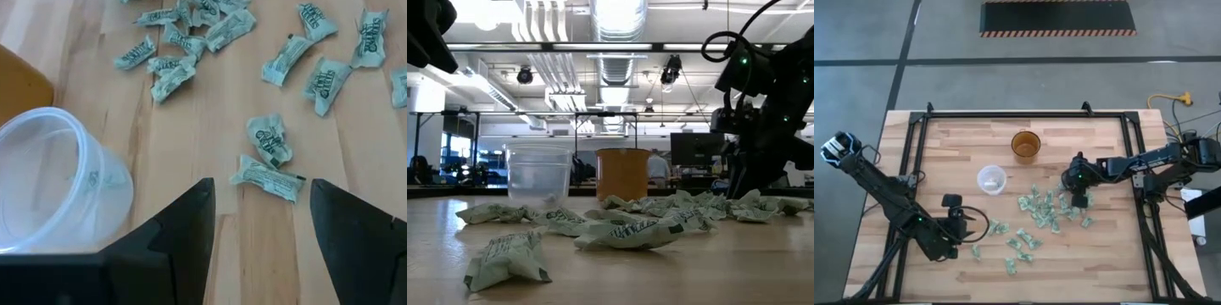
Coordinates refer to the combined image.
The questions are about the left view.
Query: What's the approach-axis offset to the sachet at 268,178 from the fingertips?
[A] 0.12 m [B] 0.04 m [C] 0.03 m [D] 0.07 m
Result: [A] 0.12 m
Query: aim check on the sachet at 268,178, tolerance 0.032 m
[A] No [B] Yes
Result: [A] No
